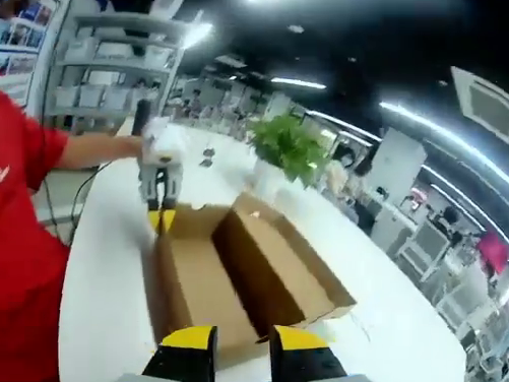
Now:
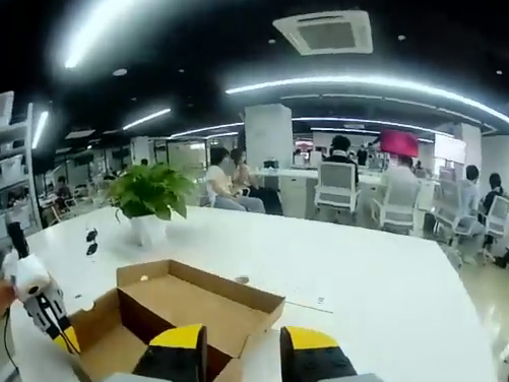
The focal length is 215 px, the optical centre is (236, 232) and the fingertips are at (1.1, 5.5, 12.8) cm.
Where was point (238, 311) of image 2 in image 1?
[317, 291]
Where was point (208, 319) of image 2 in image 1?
[295, 282]
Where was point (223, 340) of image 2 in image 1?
[303, 303]
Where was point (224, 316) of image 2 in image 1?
[307, 288]
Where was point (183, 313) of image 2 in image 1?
[279, 264]
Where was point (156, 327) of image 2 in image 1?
[244, 260]
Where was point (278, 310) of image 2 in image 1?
[345, 309]
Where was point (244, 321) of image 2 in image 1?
[320, 302]
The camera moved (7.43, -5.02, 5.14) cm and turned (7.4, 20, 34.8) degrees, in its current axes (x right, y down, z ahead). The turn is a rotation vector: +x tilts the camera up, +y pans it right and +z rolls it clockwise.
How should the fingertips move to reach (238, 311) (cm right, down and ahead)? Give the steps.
In image 1: (317, 291)
Lens distortion: too large to triangulate
Depth ≈ 37.6 cm
Right of the camera ≈ 0.3 cm
Down from the camera ≈ 14.5 cm
From the fingertips = (right, down, depth) − fingertips = (0.3, 14.5, 37.6) − (1.1, 5.5, 12.8) = (-0.8, 9.0, 24.8) cm
Between the fingers? no
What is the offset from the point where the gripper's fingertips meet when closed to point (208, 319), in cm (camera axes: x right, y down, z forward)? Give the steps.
In image 1: (295, 282)
Lens distortion: too large to triangulate
Depth ≈ 33.2 cm
Right of the camera ≈ -4.6 cm
Down from the camera ≈ 14.4 cm
From the fingertips = (right, down, depth) − fingertips = (-4.6, 14.4, 33.2) − (1.1, 5.5, 12.8) = (-5.7, 8.9, 20.4) cm
Between the fingers? no
